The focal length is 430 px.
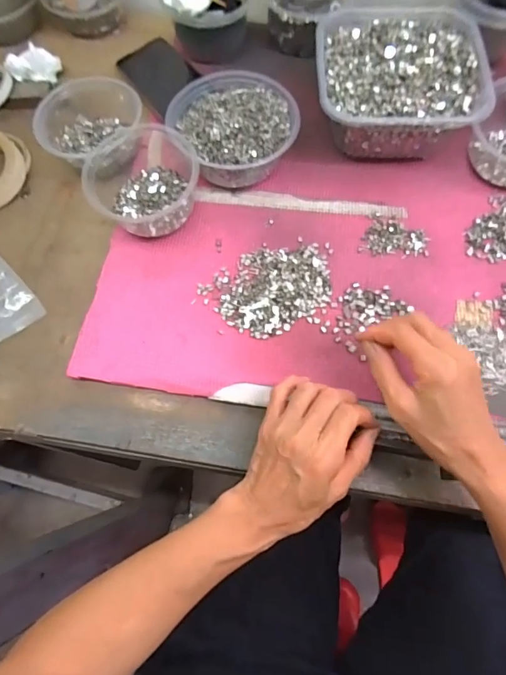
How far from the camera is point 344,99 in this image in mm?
436

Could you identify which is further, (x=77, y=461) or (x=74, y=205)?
(x=77, y=461)

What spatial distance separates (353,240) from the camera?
0.45 metres

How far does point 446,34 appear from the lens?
1.534 ft

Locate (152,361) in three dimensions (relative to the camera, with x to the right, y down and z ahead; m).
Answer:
(-0.097, 0.023, 0.412)

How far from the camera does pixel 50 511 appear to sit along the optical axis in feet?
3.35

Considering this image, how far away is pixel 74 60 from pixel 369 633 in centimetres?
82.4

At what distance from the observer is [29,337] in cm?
43.2

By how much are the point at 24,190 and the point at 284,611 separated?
0.58 metres

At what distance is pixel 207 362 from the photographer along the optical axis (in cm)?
40.9

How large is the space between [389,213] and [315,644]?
50.6 centimetres

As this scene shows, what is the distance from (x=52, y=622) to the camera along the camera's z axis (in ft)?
1.03

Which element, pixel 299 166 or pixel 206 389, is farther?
pixel 299 166

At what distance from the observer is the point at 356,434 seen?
0.35 metres

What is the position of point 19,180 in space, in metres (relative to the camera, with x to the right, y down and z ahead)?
(-0.269, -0.181, 0.490)

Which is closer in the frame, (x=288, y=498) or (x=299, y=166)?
(x=288, y=498)

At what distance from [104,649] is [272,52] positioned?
672 mm

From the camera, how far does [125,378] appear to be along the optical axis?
0.41 metres

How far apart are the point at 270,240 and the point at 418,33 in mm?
288

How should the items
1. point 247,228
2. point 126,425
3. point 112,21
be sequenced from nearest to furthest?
point 126,425, point 247,228, point 112,21

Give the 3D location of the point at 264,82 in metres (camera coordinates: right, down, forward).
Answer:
(0.013, -0.279, 0.465)

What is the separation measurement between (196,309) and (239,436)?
0.13m

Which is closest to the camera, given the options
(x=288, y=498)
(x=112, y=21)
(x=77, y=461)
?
(x=288, y=498)
